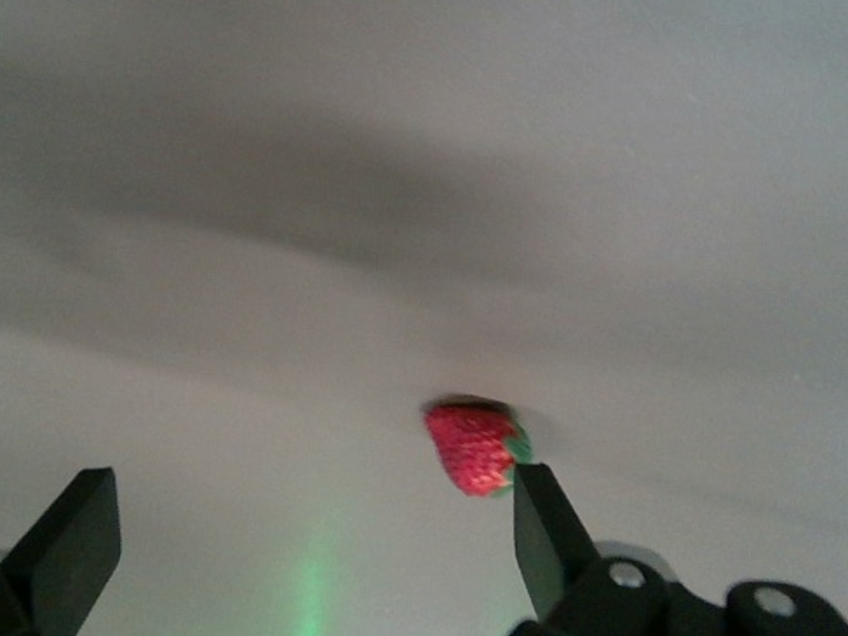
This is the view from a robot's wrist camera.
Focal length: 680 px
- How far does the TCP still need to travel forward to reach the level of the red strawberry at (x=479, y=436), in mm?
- 76 mm
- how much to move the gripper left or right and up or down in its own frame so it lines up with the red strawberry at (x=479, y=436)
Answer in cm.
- 5.4 cm right, then 2.4 cm down
